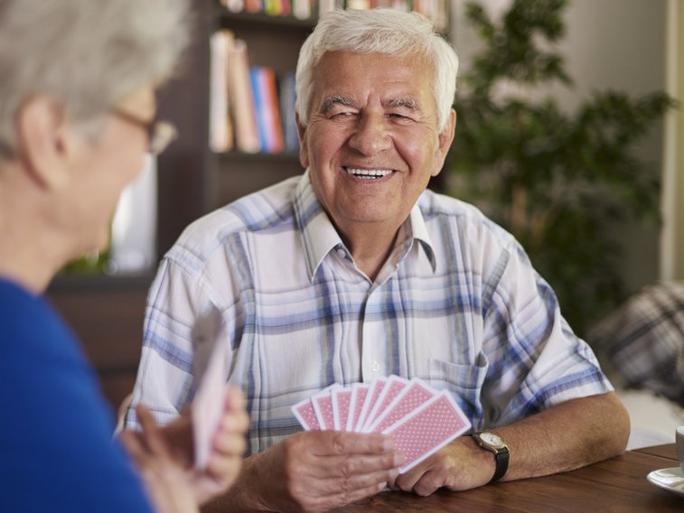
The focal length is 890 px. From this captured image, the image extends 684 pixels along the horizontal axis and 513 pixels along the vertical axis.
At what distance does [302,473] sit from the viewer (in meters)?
1.26

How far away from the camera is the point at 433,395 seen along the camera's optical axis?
139cm

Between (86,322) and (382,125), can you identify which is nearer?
(382,125)

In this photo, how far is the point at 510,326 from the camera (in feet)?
5.88

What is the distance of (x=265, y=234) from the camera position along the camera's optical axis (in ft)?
5.77

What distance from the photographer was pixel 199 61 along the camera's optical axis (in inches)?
148

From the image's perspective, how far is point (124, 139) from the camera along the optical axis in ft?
2.13

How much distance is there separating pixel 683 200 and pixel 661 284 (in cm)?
75

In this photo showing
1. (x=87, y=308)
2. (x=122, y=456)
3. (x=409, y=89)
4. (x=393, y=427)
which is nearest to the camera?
(x=122, y=456)

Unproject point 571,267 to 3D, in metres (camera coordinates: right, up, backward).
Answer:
(1.06, -0.05, -4.11)

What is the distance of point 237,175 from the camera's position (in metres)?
4.27

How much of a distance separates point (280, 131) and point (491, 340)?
7.97 ft

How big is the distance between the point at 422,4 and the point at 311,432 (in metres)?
3.50

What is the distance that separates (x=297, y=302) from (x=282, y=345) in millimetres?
90

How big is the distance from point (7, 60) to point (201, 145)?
3.30 meters

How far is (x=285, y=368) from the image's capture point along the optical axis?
169cm

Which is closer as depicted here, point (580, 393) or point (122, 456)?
point (122, 456)

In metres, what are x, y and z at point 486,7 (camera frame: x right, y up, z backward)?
(0.80, 1.39, -4.94)

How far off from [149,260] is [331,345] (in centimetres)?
244

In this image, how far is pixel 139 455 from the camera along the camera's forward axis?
2.39 feet

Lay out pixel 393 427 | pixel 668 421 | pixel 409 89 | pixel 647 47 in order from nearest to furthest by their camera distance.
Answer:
pixel 393 427 → pixel 409 89 → pixel 668 421 → pixel 647 47

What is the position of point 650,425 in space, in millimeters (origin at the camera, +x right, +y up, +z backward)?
(999, -550, -2891)
